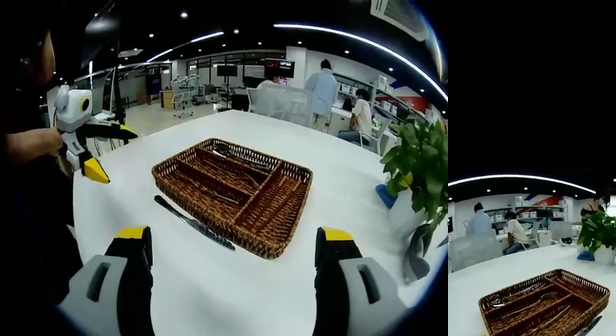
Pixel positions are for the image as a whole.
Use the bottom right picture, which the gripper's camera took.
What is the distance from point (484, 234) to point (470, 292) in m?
0.638

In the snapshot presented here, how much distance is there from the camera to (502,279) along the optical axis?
583 mm

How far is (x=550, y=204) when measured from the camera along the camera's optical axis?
5215mm

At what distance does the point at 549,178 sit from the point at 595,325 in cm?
450.6

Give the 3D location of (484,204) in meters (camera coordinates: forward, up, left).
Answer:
(4.510, 2.003, 1.987)

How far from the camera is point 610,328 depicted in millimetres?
213

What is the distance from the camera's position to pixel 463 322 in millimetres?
306

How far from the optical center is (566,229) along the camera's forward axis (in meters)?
2.279

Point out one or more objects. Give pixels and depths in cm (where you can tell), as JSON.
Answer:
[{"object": "wicker tray", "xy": [545, 316], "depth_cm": 28.0}, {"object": "white table", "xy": [451, 303]}, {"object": "spoon", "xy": [498, 302], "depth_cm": 34.3}, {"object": "potted plant", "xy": [604, 234], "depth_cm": 53.2}, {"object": "fork", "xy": [539, 301], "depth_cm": 36.6}]

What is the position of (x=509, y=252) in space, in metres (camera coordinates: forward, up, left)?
(2.235, 0.010, 0.415)

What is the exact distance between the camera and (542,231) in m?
2.985

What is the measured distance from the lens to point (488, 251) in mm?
1011

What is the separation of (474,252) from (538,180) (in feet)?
14.288

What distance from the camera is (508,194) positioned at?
15.622ft

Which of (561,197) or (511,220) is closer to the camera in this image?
(511,220)

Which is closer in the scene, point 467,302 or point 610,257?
point 467,302

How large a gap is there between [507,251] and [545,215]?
1987 millimetres

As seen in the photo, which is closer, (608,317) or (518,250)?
(608,317)
